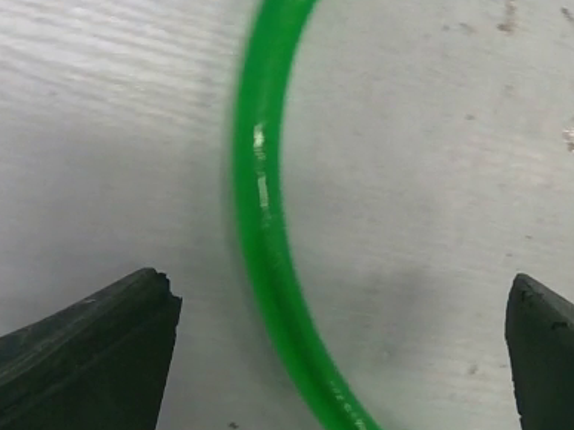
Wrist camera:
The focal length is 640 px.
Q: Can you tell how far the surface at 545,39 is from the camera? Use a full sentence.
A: The surface at 545,39 is at a depth of 18.7 cm.
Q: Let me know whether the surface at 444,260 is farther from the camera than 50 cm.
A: no
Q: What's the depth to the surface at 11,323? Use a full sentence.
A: From the viewpoint of this photo, the surface at 11,323 is 15.8 cm away.
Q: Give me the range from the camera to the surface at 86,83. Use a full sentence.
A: The surface at 86,83 has a depth from the camera of 15.5 cm.
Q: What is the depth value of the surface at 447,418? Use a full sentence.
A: Relative to the camera, the surface at 447,418 sits at a depth of 19.4 cm.
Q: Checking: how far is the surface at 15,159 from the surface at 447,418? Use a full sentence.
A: The segment joining the surface at 15,159 and the surface at 447,418 has a length of 14.0 cm.
